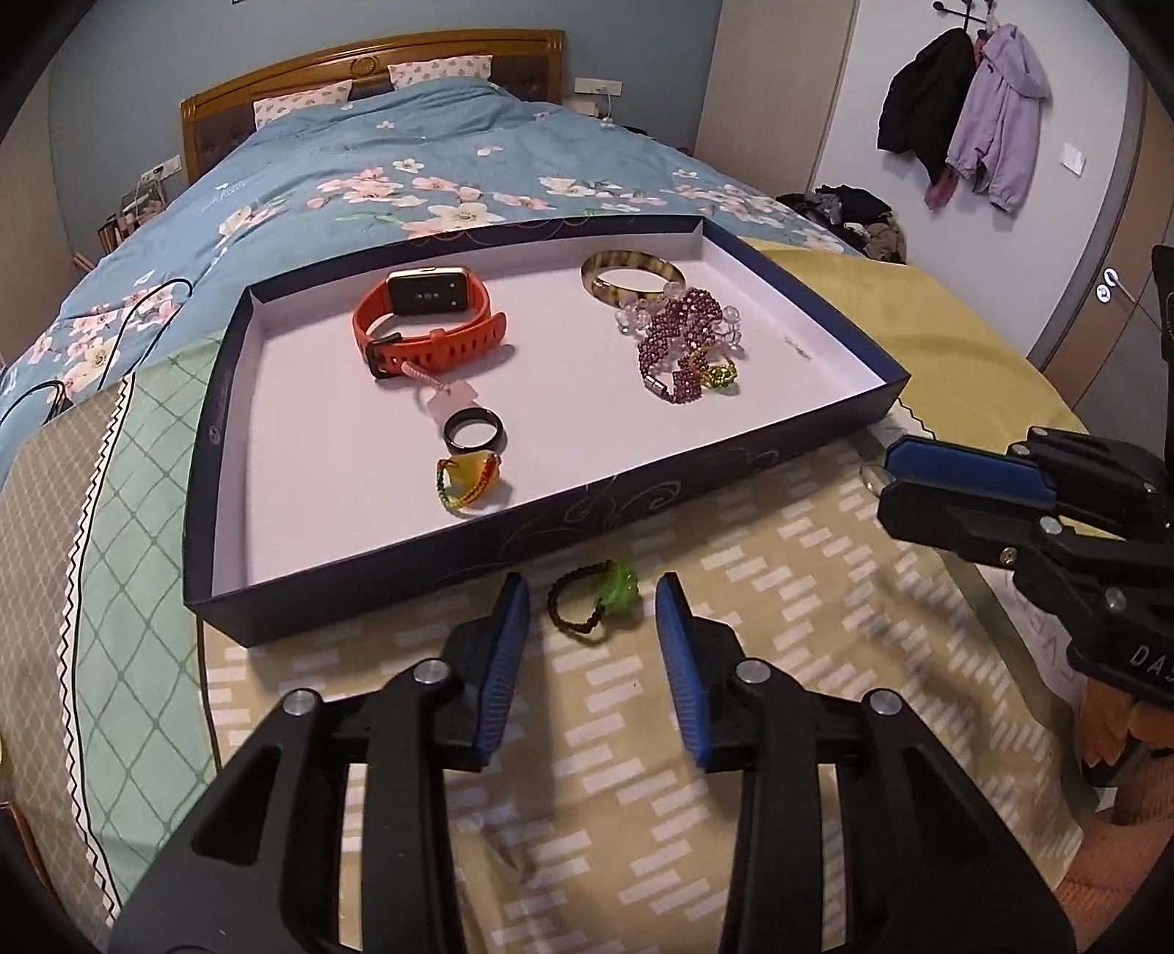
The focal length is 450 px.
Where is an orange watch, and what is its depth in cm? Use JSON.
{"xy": [417, 289], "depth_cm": 19.8}
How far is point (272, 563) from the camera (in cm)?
12.1
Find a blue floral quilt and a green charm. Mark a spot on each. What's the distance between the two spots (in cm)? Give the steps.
Blue floral quilt: pixel (312, 194), depth ≈ 46.4 cm
Green charm: pixel (617, 588), depth ≈ 12.6 cm
Difference across the image ≈ 59.6 cm
Depth difference = 46.4 − 12.6 = 33.8 cm
Total distance = √(difference across the image² + depth difference²) = √(59.6² + 33.8²) = 68.5 cm
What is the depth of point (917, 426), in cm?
20.8
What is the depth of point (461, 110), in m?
1.168
